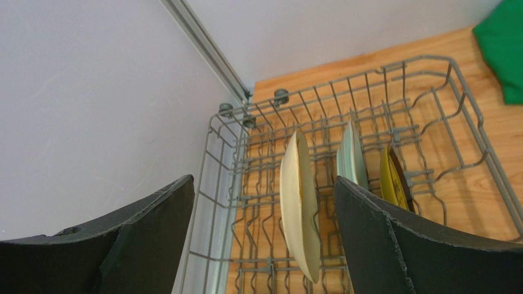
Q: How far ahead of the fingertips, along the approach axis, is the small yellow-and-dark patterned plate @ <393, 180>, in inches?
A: 3.3 inches
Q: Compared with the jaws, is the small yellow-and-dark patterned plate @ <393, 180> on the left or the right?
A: right
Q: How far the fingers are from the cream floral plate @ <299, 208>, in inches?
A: 5.6 inches
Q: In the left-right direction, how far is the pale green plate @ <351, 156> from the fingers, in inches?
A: right: 3.6 inches
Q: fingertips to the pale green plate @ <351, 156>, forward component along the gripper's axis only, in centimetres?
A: 9.2 centimetres
